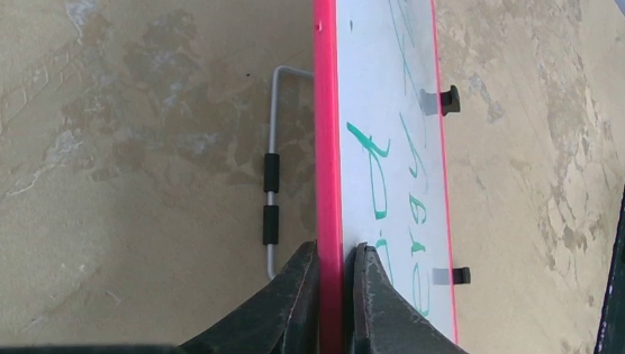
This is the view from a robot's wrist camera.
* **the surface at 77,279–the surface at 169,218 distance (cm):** 5.7
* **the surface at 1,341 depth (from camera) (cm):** 24.9
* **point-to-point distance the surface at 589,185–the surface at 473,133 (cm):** 20.6
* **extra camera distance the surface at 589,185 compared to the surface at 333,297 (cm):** 42.4
